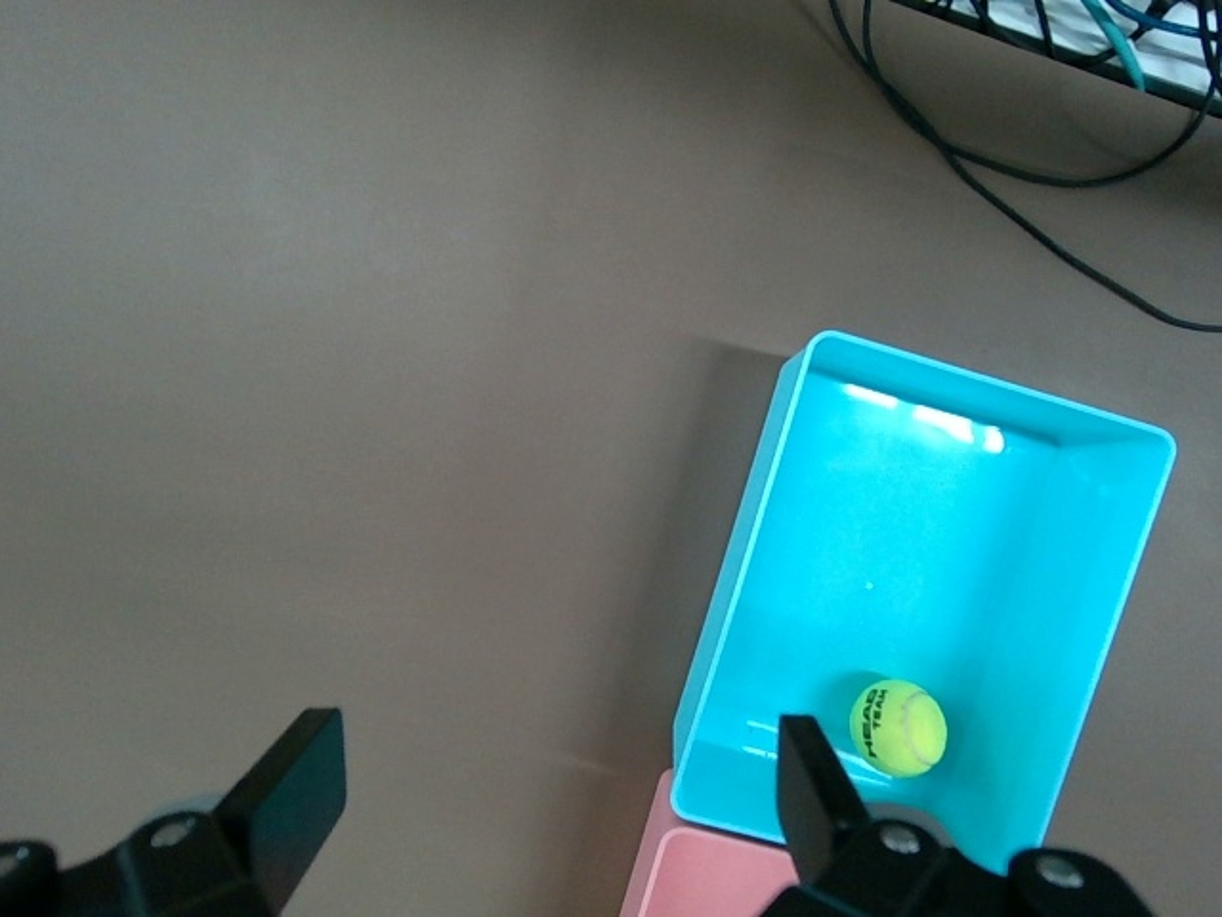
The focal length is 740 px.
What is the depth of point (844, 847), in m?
0.106
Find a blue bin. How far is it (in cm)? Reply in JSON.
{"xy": [944, 524], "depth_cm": 54.9}
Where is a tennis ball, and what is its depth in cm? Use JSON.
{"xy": [898, 725], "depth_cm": 49.7}
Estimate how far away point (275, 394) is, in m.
0.541
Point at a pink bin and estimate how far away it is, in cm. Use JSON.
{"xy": [694, 870], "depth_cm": 55.6}
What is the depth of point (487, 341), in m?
0.541
